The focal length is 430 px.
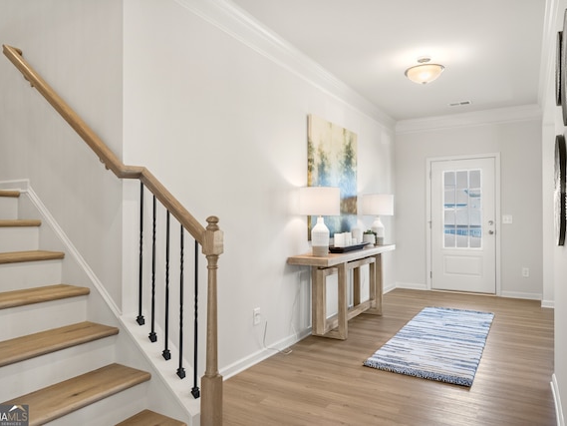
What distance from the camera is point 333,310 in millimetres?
4644

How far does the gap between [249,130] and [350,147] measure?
81.6 inches

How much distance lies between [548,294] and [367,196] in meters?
2.63

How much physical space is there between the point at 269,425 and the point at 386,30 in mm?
3054

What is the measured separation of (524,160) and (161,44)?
5335 mm

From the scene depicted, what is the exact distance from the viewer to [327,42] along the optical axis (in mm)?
3761

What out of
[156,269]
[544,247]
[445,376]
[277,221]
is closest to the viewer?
[156,269]

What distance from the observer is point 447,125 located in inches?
256

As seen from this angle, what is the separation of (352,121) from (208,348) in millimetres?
3834

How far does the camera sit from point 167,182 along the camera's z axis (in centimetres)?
263

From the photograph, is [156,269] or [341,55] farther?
[341,55]

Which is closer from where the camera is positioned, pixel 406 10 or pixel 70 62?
pixel 70 62

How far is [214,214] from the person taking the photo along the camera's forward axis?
9.72 feet

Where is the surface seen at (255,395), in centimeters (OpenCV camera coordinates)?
(-18, 118, 275)

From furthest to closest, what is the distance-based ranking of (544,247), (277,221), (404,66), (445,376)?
(544,247), (404,66), (277,221), (445,376)

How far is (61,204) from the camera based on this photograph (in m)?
2.65

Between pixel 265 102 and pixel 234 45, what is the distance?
0.53 m

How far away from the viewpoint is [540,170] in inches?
231

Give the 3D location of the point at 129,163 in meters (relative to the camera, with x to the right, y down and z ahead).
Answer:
(-0.87, -0.28, 2.40)

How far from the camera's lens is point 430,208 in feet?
21.8

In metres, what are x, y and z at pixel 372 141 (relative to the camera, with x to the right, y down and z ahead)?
(1.24, -1.00, 5.95)

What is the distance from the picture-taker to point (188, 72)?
281cm

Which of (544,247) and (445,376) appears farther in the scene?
(544,247)
